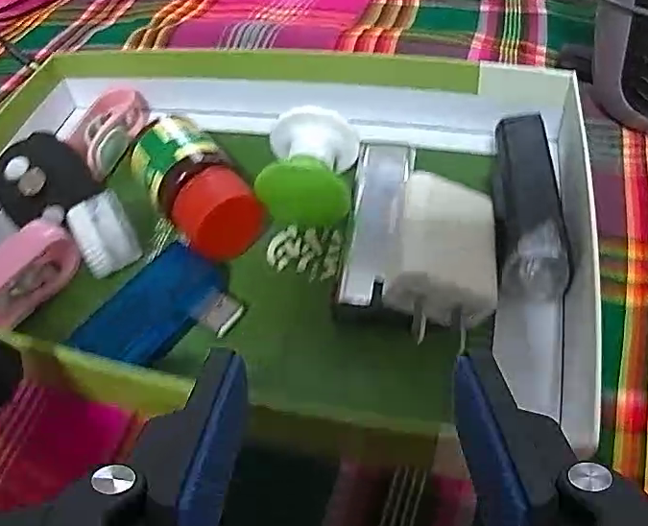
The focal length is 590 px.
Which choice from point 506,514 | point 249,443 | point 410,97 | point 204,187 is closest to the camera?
point 506,514

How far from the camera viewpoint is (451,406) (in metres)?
0.166

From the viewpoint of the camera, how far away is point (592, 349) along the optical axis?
0.137m

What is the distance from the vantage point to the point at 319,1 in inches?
13.13

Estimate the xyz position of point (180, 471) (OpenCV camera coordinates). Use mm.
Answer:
(-21, 31, 81)

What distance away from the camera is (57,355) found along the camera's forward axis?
0.151m

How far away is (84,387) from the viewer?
0.551 feet

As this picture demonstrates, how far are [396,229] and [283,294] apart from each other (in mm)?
45

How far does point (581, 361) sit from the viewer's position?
14.8 centimetres

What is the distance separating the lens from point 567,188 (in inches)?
7.56

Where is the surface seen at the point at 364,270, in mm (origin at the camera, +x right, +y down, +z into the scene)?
(13, 2, 186)

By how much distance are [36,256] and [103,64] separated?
11.1 centimetres

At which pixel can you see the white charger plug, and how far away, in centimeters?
(439, 245), 17.0 centimeters

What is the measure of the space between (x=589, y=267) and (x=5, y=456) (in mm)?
191

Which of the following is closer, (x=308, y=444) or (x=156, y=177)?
(x=308, y=444)

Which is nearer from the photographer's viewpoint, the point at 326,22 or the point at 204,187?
the point at 204,187

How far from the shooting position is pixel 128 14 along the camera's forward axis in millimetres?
350

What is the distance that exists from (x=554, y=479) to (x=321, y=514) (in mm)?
90
